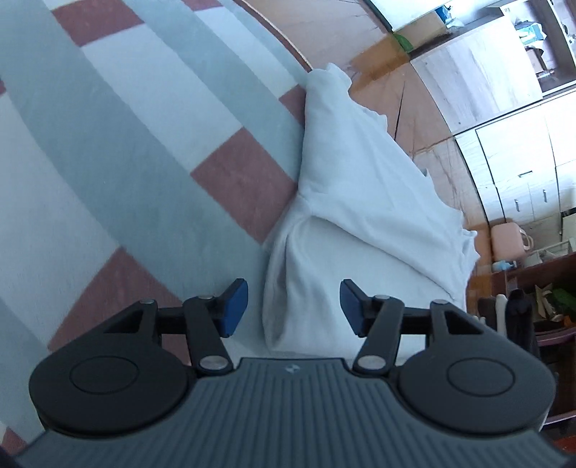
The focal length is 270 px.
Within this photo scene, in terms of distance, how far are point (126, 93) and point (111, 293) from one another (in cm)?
12.2

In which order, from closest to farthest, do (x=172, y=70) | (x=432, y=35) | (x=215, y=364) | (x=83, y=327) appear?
(x=215, y=364)
(x=83, y=327)
(x=172, y=70)
(x=432, y=35)

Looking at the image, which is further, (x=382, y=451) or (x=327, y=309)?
(x=327, y=309)

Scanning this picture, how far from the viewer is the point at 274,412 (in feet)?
0.152

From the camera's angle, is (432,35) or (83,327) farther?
(432,35)

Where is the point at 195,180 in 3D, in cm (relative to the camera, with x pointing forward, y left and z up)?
(16.0, 6.2, 3.2)

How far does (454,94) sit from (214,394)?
1427 mm

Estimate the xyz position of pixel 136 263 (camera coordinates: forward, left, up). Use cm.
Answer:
(12.7, 8.5, -1.8)

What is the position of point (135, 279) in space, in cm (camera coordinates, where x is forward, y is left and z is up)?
(12.5, 8.6, -2.7)

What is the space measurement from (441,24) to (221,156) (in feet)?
4.430

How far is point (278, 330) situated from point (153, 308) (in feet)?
0.335

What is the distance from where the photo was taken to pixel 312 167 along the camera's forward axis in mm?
232

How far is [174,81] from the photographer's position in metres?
0.155

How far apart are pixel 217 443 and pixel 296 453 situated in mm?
15

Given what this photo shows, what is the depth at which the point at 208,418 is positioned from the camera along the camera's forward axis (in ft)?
0.141

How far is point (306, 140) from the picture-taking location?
9.67 inches

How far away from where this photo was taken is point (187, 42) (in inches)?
6.65

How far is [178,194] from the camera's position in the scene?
0.492 ft

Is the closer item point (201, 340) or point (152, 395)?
point (152, 395)

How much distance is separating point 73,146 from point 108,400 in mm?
131

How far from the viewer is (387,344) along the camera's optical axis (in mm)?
69

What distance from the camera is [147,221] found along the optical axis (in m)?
0.135

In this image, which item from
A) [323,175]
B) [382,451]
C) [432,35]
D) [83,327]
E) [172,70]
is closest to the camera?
[382,451]
